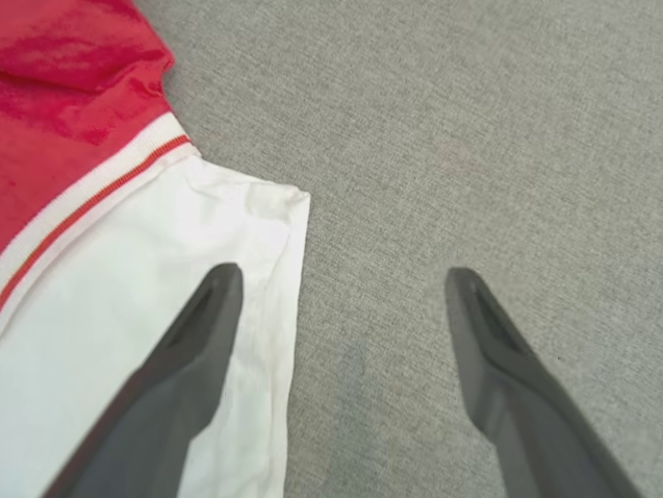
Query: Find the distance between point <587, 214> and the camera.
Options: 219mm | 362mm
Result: 219mm
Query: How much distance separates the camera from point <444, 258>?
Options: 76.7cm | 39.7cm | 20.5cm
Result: 20.5cm
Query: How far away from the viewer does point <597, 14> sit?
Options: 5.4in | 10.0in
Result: 10.0in
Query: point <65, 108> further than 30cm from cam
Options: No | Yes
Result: No
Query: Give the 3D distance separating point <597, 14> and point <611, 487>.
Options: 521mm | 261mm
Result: 261mm
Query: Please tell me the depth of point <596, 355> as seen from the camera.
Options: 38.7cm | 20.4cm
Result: 20.4cm
